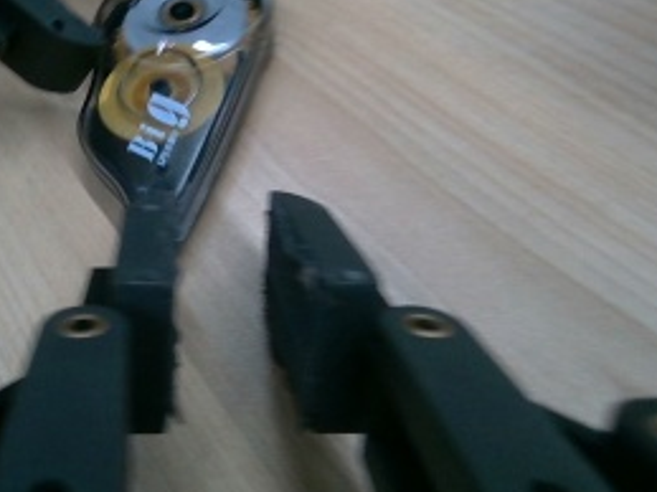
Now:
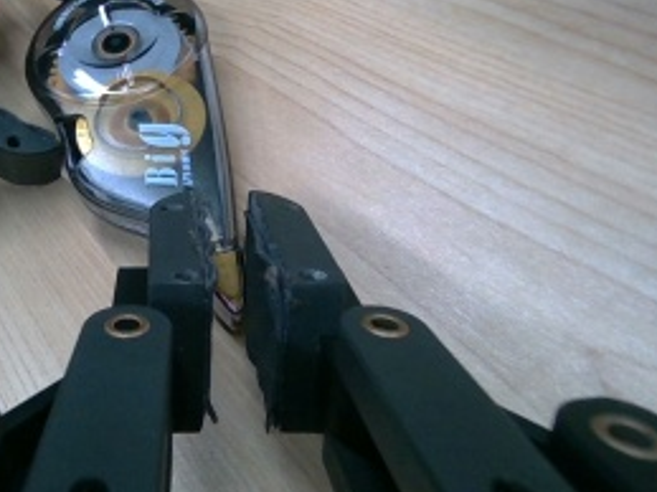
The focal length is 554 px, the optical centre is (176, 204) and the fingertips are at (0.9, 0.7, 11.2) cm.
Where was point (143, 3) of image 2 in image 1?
out of view
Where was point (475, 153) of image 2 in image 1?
[521, 192]
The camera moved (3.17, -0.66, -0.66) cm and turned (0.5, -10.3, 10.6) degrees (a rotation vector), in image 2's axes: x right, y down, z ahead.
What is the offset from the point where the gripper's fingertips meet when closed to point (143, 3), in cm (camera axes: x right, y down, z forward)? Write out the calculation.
In image 1: out of view, so can't triangulate
Depth by eye: about 13.9 cm
Right of the camera = (x - centre x) * depth / focal length = (143 - 176) * 13.9 / 554 = -0.8 cm
Down from the camera = (y - centre y) * depth / focal length = (3 - 204) * 13.9 / 554 = -5.0 cm
Offset = (right, down, depth) - fingertips = (-0.8, -5.0, 13.9) - (0.9, 0.7, 11.2) = (-1.7, -5.7, 2.7) cm
Between the fingers? no
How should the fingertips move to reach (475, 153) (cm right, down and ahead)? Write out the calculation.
In image 1: (521, 192)
Lens distortion: small
Without the rotation = (521, 192) rotated by (-0.5, 10.3, -10.6) degrees = (668, 113)
Shift in x = 668 - 475 = 193 px
Pixels from centre = 668 - 176 = 492 px
Depth = (focal length * move right - pixels from centre * move ahead) / shift = (554 * 3.17 - 492 * (-0.66)) / 193 = (1756.18 - (-324.72)) / 193 = 2080.9 / 193 = 10.8 cm
Right of the camera = (x - centre x) * depth / focal length = (475 - 176) * 10.8 / 554 = 5.8 cm
Down from the camera = (y - centre y) * depth / focal length = (153 - 204) * 10.8 / 554 = -1.0 cm
Offset = (right, down, depth) - fingertips = (5.8, -1.0, 10.8) - (0.9, 0.7, 11.2) = (4.9, -1.7, -0.4) cm
Between the fingers? maybe
